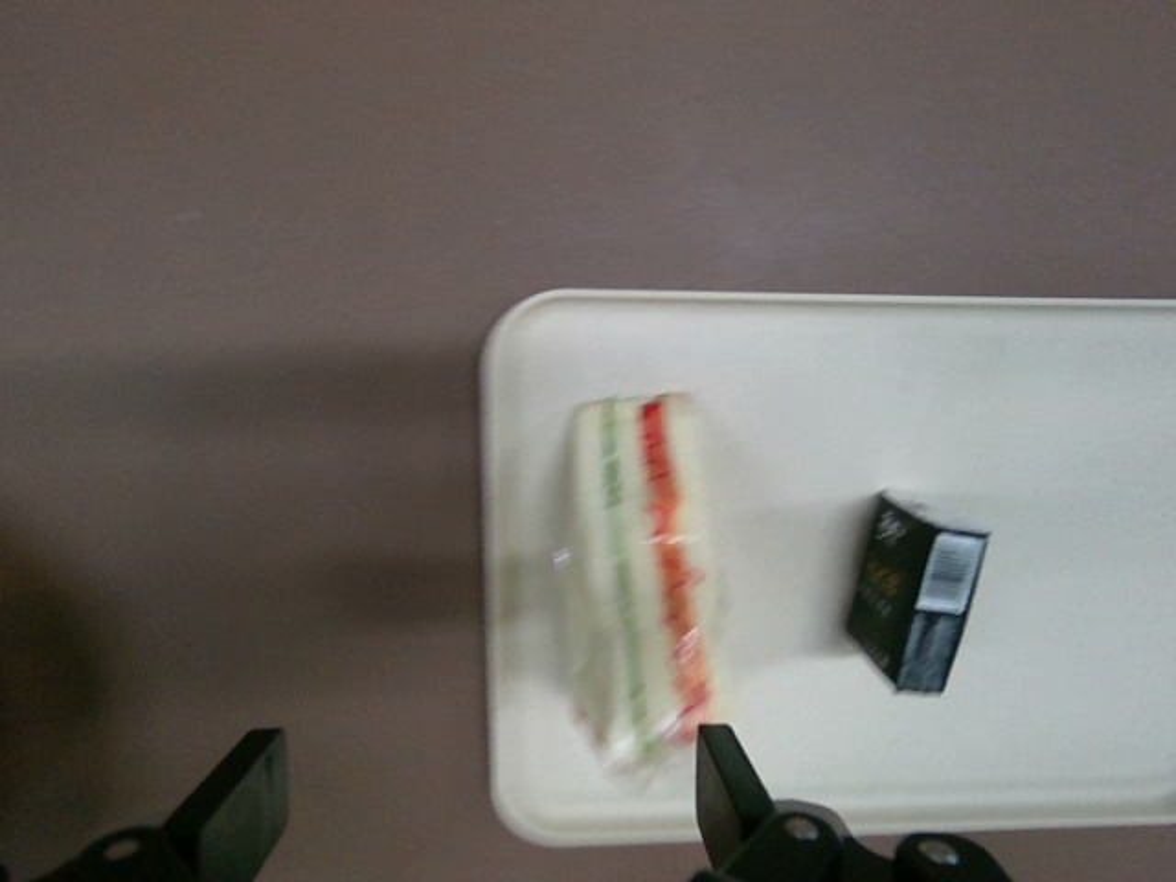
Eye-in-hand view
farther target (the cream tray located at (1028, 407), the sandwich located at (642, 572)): The cream tray
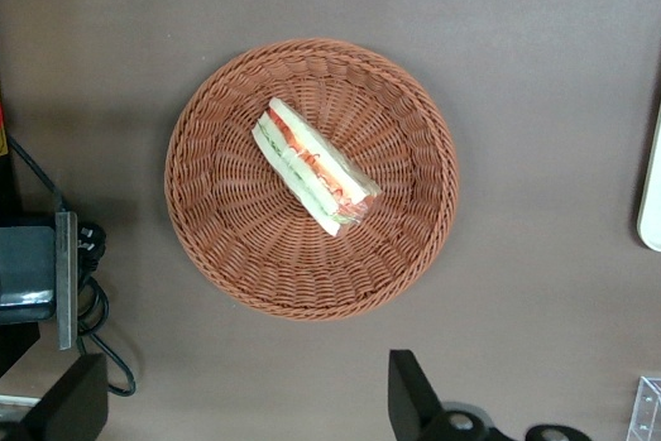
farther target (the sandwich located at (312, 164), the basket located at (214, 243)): The basket
